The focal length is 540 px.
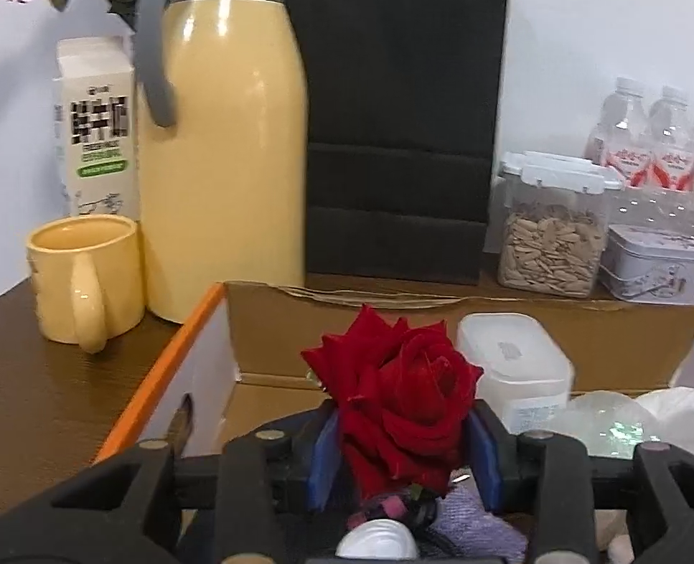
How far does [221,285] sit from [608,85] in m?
0.505

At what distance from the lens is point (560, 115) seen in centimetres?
57.2

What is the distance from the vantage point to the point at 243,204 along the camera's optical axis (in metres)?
0.399

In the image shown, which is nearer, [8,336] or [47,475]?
[47,475]

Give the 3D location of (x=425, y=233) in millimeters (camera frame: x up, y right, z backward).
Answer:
(47, 76, -519)

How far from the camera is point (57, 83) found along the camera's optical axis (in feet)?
1.450

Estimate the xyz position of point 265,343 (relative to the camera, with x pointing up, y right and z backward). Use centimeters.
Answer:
(-3.8, -5.2, -33.6)

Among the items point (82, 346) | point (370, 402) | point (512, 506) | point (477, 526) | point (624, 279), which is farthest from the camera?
point (624, 279)

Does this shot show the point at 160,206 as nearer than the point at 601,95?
Yes

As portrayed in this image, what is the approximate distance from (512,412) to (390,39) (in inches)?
15.10

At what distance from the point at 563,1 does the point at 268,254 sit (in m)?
0.440

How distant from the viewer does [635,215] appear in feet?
1.792

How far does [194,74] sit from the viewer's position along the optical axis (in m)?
0.351

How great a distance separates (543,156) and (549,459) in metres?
0.511

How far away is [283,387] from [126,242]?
16.9 cm

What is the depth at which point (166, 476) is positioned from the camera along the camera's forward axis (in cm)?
8.9

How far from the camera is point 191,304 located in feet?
1.359

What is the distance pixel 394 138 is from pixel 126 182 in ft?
0.878

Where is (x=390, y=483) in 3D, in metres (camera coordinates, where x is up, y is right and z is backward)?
(-0.053, 0.010, -0.134)

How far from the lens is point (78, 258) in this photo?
1.150 feet

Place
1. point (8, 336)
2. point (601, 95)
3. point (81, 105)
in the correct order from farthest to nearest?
point (601, 95), point (81, 105), point (8, 336)

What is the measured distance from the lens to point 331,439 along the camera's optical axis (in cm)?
12.8

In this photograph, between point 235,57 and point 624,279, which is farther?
point 624,279
